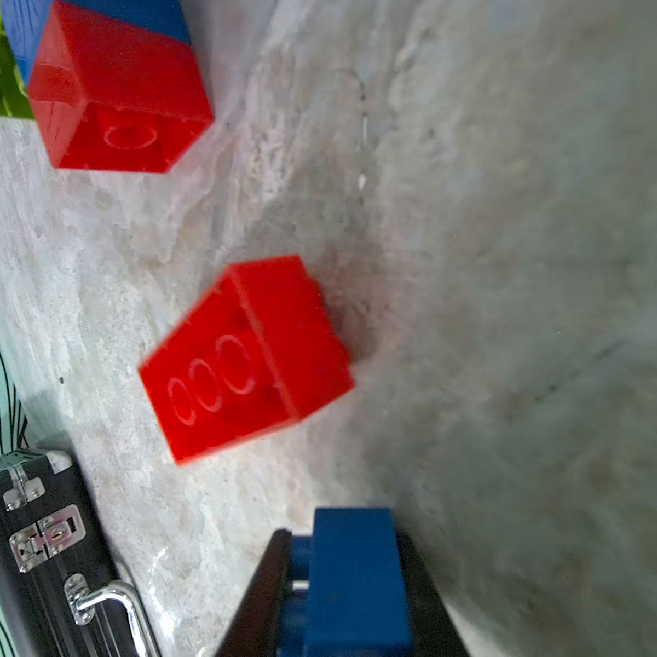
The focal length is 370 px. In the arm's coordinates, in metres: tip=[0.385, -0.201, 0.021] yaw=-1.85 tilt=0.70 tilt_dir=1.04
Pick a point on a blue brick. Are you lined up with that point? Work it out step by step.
Blue brick: at (355, 587)
Spot straight below the gripper: (363, 517)
Error right in the image ≈ 0.015 m (as if seen from straight overhead; perspective puts the point's pixel left of the landing spot)
Error up in the image ≈ 0.012 m (as if seen from straight overhead; perspective puts the point's pixel below the landing spot)
Image right, in the arm's axes = (cos(yaw), sin(yaw)) = (cos(-1.85), sin(-1.85)) = (-0.276, -0.961)
Image up, in the arm's axes = (-sin(yaw), cos(yaw)) = (0.961, -0.276)
Move = error right × image right + error up × image up = 0.015 × (-0.276, -0.961) + 0.012 × (0.961, -0.276) = (0.007, -0.018) m
New position = tip + move = (0.385, -0.201) + (0.007, -0.018) = (0.392, -0.219) m
Length of the move = √(0.007² + (-0.018)²) = 0.019 m
Lined up (within 0.02 m)? 0.019 < 0.02, so yes
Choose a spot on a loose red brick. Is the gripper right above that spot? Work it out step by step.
Loose red brick: at (251, 352)
Spot straight below the gripper: (363, 517)
Error right in the image ≈ -0.011 m
Error up in the image ≈ 0.051 m
Image right, in the arm's axes = (cos(yaw), sin(yaw)) = (cos(-1.85), sin(-1.85)) = (-0.276, -0.961)
Image up, in the arm's axes = (-sin(yaw), cos(yaw)) = (0.961, -0.276)
Move = error right × image right + error up × image up = -0.011 × (-0.276, -0.961) + 0.051 × (0.961, -0.276) = (0.052, -0.004) m
New position = tip + move = (0.385, -0.201) + (0.052, -0.004) = (0.437, -0.205) m
Length of the move = √(0.052² + (-0.004)²) = 0.052 m
Lined up (within 0.02 m)? 0.052 ≥ 0.02, so no
